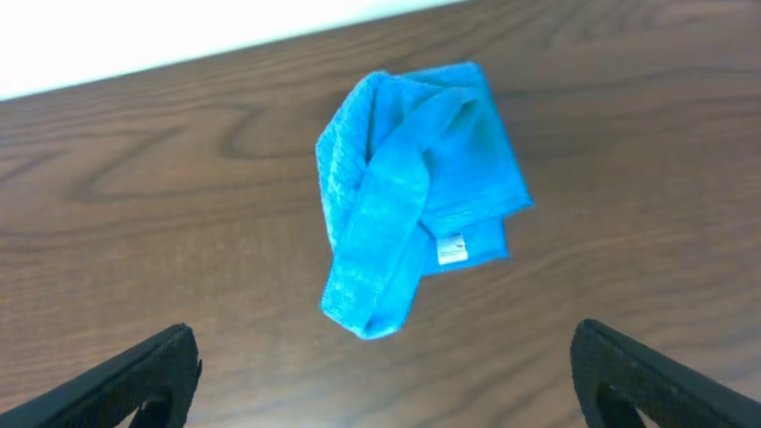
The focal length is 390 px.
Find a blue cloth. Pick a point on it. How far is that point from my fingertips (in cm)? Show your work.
Where the fingertips would meet: pixel (376, 354), depth ~ 9.5 cm
Blue cloth: pixel (423, 186), depth ~ 26.4 cm
Ahead = object depth - fingertip depth = 26.4 - 9.5 = 16.9 cm
Right of the fingertips ~ 3.2 cm
Down from the fingertips ~ -5.3 cm
Straight-line distance = sqrt(ahead**2 + right**2 + down**2) = sqrt(16.9**2 + 3.2**2 + (-5.3)**2) = 18.0 cm
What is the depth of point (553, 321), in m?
0.277
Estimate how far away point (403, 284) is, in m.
0.274
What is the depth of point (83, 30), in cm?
31.9
